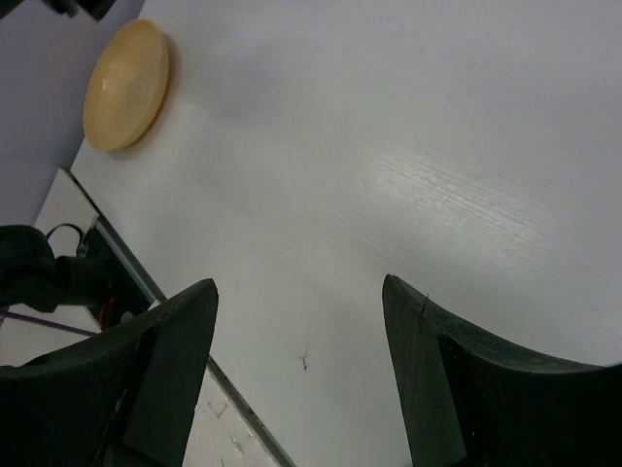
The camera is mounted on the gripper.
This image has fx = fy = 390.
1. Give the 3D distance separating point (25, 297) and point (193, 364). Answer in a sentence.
They're about 40.5 cm apart.
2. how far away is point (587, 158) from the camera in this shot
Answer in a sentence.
It's 23.7 cm away.
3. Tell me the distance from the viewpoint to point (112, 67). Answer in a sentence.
That's 60.0 cm.
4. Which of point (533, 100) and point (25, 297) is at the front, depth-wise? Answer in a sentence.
Point (533, 100) is closer to the camera.
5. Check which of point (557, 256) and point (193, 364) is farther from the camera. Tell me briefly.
Looks like point (557, 256).
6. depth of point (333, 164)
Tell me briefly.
Estimated at 34.7 cm.
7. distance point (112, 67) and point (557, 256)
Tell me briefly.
Looks like 65.6 cm.
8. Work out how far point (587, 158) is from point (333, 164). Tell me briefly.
About 18.9 cm apart.
